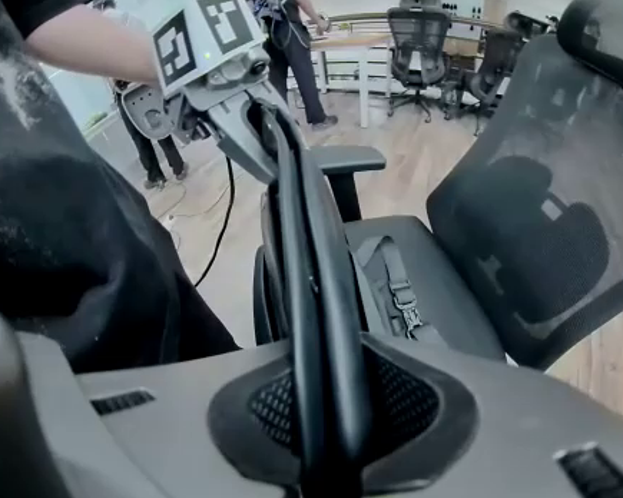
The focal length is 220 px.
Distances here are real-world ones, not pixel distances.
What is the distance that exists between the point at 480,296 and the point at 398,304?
20.5cm

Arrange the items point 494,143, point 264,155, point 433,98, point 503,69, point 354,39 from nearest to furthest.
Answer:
1. point 264,155
2. point 494,143
3. point 503,69
4. point 354,39
5. point 433,98

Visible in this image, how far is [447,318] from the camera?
399mm

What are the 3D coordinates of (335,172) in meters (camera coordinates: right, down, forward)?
(0.047, -0.155, 0.417)

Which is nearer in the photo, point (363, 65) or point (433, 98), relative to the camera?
point (363, 65)

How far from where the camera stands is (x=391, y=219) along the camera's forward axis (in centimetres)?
54.3

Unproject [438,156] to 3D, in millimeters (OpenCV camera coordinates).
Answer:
(916, -663, 1296)

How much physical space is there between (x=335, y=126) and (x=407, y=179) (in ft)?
3.237

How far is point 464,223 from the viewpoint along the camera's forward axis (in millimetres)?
422

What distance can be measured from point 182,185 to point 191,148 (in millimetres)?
719

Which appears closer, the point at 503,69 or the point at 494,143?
the point at 494,143

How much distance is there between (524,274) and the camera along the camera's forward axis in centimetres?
29.1

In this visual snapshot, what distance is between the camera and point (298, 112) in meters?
2.114

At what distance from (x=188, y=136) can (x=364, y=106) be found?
183.5 centimetres

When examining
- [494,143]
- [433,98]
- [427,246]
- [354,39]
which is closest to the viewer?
[494,143]

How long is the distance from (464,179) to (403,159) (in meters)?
1.105

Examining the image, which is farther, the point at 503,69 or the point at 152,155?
the point at 152,155

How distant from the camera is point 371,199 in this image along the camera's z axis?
46.81 inches

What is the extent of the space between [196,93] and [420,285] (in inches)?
19.84

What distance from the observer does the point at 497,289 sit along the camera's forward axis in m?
0.357

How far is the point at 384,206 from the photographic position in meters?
1.137

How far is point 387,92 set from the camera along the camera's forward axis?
1.980 m

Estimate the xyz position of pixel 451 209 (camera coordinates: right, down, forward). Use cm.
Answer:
(34.1, -9.1, 45.0)
